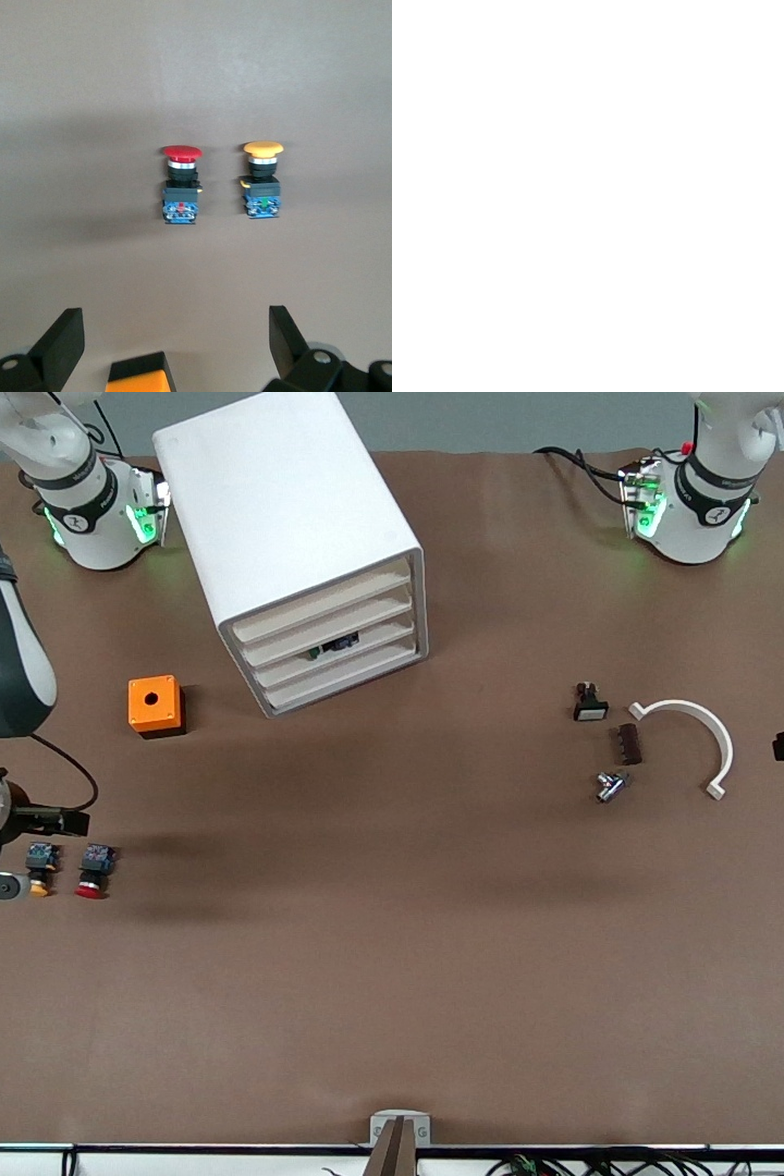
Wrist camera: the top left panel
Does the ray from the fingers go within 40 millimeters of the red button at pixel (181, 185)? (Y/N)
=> N
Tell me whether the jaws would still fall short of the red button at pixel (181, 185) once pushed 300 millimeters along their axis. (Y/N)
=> N
